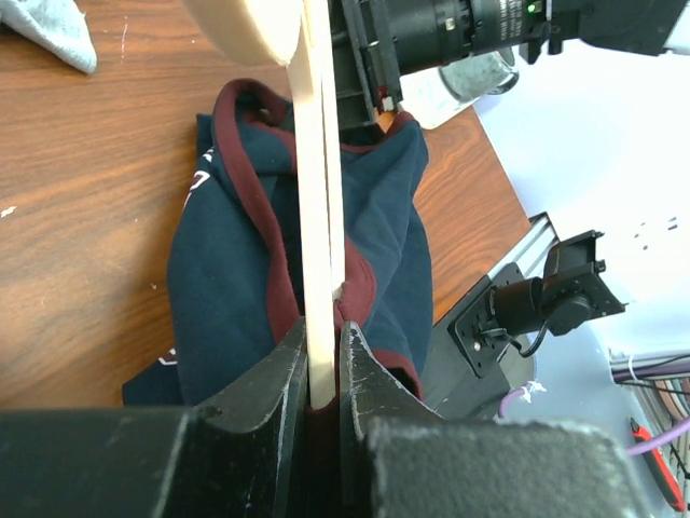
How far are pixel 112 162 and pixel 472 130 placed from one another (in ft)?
1.76

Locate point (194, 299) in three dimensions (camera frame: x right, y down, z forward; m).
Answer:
(-0.087, 0.020, 0.232)

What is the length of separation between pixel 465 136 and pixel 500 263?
7.94 inches

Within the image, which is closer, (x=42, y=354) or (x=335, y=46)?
(x=42, y=354)

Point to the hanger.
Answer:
(315, 194)

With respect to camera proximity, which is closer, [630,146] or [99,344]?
[99,344]

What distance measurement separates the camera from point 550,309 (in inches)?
17.34

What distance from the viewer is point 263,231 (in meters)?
0.25

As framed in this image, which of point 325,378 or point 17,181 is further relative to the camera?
point 17,181

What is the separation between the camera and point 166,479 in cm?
3.6

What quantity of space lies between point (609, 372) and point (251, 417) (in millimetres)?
807

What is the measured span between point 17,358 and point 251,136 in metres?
0.20

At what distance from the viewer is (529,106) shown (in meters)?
0.69

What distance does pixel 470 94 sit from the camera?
0.63 metres

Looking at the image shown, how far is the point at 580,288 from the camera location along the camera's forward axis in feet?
1.37

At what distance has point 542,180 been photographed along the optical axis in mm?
727

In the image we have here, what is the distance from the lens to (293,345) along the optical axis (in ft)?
0.38

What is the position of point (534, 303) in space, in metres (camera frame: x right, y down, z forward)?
(0.204, 0.046, 0.469)
